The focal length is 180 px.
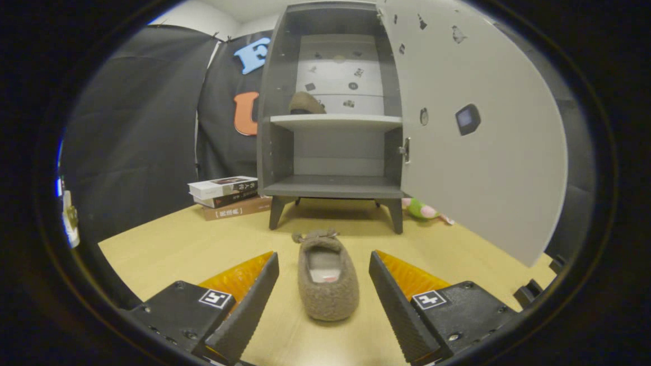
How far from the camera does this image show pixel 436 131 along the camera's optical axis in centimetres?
23.8

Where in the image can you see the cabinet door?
[480,137]

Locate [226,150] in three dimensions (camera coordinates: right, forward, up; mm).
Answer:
(-524, 867, 205)

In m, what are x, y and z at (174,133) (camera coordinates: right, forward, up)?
(-0.831, 0.718, 0.325)

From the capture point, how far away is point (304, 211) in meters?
0.626

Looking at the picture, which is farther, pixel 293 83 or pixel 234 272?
pixel 293 83

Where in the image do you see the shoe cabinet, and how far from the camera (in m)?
(332, 115), 0.405 m

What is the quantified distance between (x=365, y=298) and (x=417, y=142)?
1.040 feet

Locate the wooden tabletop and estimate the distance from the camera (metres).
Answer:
[183,249], 0.299 metres

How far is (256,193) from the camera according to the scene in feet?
2.108

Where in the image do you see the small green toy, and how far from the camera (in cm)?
(421, 209), 49.5 cm

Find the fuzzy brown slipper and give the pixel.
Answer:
(327,280)

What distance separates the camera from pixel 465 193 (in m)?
0.175

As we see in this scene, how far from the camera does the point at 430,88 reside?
0.753 ft

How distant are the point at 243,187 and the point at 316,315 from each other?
0.542 m

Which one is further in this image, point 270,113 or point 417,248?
point 270,113

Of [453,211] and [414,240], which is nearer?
[453,211]

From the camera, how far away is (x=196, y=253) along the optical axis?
29.5 centimetres

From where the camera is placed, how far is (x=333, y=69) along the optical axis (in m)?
0.615

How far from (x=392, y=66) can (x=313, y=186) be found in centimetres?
49.0

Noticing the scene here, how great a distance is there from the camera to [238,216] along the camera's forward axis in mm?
552

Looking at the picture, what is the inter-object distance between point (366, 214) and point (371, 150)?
9.97 inches
